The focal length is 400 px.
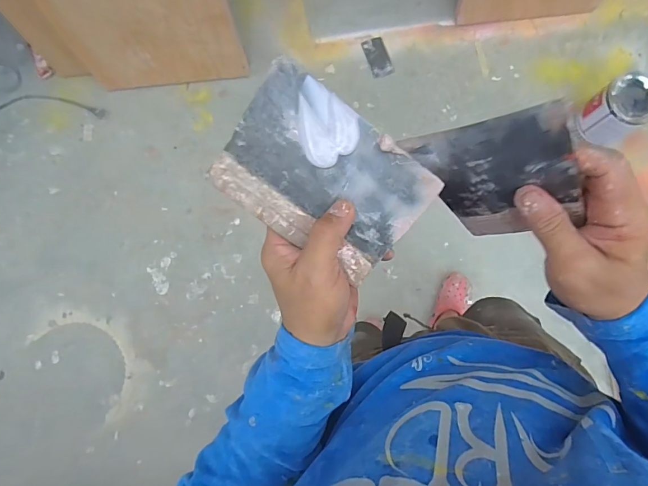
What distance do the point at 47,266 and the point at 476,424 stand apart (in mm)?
1482

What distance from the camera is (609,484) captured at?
0.194 metres

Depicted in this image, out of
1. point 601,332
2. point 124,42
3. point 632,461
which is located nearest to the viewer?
point 632,461

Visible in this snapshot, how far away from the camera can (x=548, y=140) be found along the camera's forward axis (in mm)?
210

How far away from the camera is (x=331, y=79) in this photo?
140.5 cm

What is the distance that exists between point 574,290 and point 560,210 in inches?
1.97

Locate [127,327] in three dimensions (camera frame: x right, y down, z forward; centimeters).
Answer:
(-63.3, 27.4, 135.5)

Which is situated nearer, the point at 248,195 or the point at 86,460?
the point at 248,195

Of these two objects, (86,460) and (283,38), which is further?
(283,38)

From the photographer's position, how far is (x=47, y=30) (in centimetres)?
127.9

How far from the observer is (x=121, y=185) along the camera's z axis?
1418 mm

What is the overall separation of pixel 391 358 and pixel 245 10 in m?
1.566

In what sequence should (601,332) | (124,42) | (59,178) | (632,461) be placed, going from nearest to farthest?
(632,461) < (601,332) < (124,42) < (59,178)

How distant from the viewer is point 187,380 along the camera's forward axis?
1.297 m

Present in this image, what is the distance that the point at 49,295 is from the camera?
137.5 cm

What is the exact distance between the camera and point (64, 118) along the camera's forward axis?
1.484 meters

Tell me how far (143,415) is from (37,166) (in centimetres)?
91.1

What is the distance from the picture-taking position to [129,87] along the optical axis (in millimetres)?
1391

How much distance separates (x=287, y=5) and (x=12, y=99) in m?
1.026

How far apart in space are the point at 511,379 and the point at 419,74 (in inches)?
51.11

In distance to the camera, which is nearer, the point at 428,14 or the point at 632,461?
the point at 632,461

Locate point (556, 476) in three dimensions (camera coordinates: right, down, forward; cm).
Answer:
(13.1, 13.1, 21.6)

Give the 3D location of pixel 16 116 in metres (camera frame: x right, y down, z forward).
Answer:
(-1.076, -0.447, 1.499)
